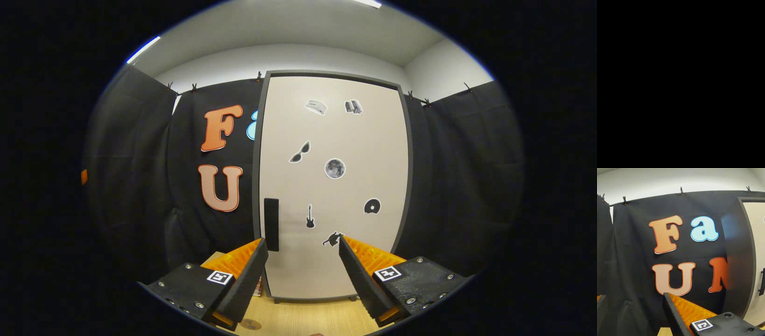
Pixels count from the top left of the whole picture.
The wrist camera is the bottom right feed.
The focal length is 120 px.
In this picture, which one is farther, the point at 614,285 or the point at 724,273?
the point at 724,273

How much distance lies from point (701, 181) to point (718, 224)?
0.914m

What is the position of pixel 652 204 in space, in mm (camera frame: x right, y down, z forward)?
(-233, -481, 969)

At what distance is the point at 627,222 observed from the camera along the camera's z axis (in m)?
0.948

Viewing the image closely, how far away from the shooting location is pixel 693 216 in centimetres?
95.8

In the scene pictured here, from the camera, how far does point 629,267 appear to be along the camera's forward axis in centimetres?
89.0

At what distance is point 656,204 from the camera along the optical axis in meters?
0.970

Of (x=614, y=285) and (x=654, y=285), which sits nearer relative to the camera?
(x=614, y=285)

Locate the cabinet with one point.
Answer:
[760, 258]

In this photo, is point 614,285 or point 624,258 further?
point 624,258

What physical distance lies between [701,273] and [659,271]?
324mm

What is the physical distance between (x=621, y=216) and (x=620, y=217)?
0.016 meters

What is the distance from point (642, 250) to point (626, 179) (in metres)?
1.373

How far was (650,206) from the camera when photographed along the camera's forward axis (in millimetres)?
965

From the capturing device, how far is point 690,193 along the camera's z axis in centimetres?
99.4

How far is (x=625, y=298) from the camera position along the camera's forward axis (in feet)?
2.624

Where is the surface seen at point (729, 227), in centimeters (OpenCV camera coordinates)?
(31.6, -15.3, 70.2)

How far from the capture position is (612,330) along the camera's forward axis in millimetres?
546
